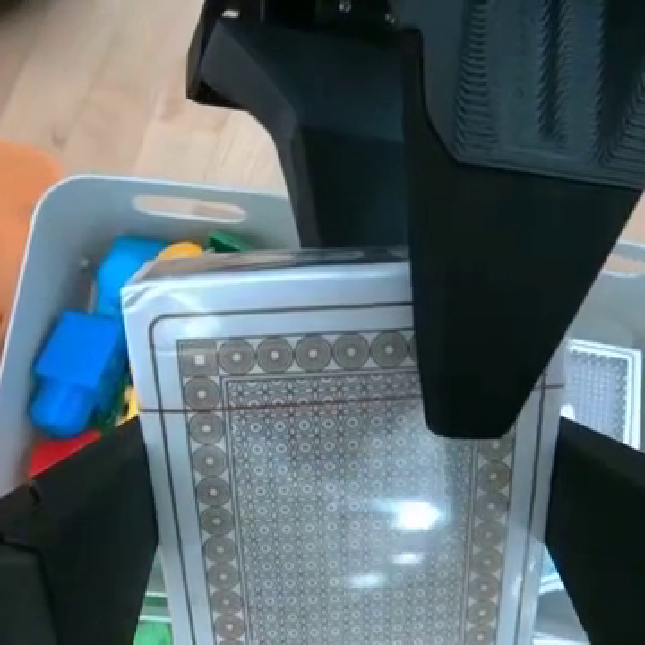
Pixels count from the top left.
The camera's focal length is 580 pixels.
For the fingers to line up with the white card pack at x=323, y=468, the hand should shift 0.5 centimeters to the left.
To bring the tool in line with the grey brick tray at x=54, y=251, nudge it left.
